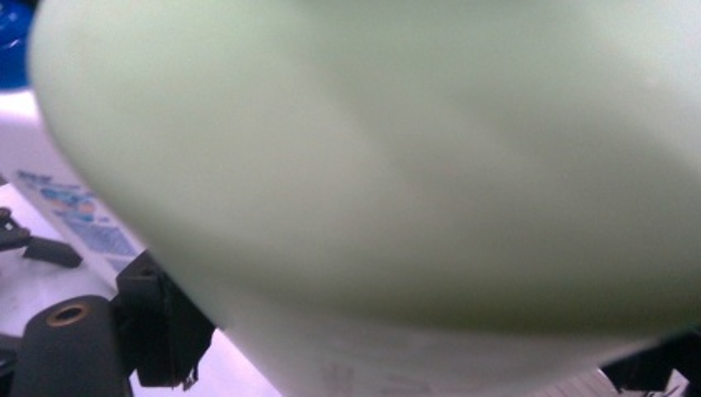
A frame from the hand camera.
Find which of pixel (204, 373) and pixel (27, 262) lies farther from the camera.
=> In this photo, of pixel (204, 373) and pixel (27, 262), the more distant one is pixel (27, 262).
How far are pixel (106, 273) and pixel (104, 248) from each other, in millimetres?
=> The vector from pixel (106, 273) to pixel (104, 248) has a length of 43 mm.
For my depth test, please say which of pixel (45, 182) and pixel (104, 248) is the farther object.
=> As for pixel (45, 182) and pixel (104, 248), the farther away is pixel (104, 248).
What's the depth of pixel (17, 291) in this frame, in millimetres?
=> Pixel (17, 291) sits 310 mm from the camera.
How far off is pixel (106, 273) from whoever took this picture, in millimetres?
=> Pixel (106, 273) sits 268 mm from the camera.
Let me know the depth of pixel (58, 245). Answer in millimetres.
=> In this image, the depth of pixel (58, 245) is roughly 309 mm.
